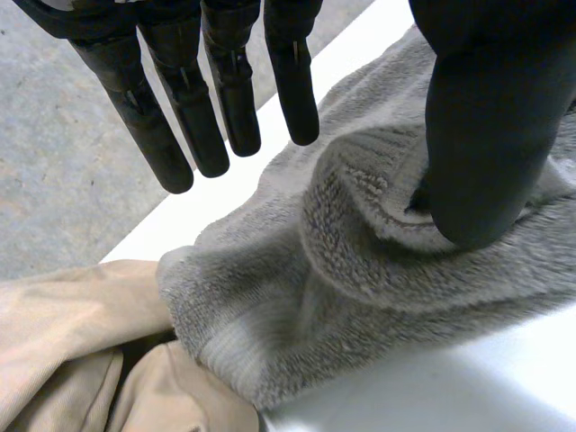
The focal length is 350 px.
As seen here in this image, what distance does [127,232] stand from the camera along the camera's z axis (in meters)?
0.612

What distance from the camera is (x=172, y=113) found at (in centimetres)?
61.0

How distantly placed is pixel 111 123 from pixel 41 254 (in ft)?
0.769

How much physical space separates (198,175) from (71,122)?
8.11 inches

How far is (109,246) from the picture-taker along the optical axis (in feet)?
1.969

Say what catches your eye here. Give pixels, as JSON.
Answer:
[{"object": "towel", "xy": [343, 270]}]

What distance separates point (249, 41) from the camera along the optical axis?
0.657m

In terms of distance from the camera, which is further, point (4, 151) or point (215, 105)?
point (215, 105)

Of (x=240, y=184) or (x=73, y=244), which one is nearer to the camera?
(x=240, y=184)

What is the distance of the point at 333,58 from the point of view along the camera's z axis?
0.622 m

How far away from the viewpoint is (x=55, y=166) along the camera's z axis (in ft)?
1.776

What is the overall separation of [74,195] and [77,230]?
0.058 meters

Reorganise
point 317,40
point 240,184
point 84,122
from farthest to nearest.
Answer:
1. point 317,40
2. point 84,122
3. point 240,184

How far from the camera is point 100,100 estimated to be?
55.5 cm

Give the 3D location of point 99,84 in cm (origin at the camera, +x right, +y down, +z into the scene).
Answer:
(-29.8, -21.2, 55.1)

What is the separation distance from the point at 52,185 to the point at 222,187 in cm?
28.3

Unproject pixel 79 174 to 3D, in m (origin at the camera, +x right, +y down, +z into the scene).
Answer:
(-0.334, -0.072, 0.559)

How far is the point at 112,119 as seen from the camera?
0.568 meters
